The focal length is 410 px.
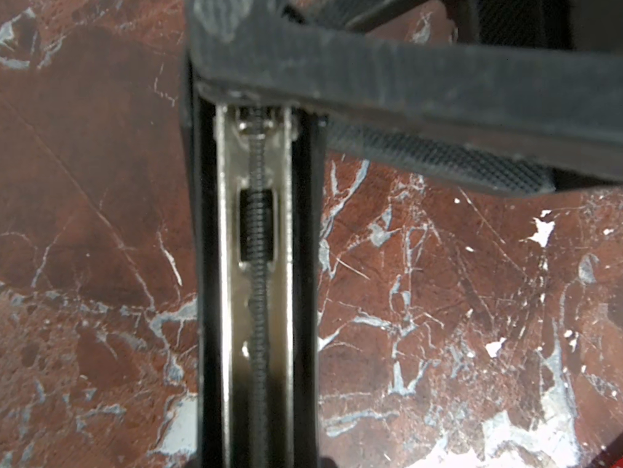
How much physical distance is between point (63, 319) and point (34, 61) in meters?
0.092

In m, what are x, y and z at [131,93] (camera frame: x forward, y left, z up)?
(0.154, 0.070, 0.050)

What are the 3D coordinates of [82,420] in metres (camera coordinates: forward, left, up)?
(0.130, 0.078, -0.059)

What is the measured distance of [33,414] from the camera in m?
0.127

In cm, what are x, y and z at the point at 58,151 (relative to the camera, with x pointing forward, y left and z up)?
(14.4, 9.4, 2.9)

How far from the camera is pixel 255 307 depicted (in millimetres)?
69

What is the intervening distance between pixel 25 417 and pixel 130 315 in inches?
1.79

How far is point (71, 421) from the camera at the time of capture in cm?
12.9

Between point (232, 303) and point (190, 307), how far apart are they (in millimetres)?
83

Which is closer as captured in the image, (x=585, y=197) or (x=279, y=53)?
(x=279, y=53)

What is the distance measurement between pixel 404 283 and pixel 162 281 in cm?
9.2

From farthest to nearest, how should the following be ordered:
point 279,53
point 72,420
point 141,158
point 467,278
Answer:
point 467,278 > point 141,158 > point 72,420 > point 279,53

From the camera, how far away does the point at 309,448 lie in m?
0.068

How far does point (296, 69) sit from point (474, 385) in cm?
14.0

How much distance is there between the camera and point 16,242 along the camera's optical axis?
5.32 inches

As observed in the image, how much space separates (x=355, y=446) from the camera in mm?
149

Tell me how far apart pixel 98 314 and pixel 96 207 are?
0.036 meters

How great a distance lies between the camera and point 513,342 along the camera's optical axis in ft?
0.558

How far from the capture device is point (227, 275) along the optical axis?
6.9 cm

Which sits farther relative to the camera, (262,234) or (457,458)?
(457,458)

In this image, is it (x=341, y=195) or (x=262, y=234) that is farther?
(x=341, y=195)

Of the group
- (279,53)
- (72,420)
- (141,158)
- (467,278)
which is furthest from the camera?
(467,278)

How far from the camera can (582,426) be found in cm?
17.0
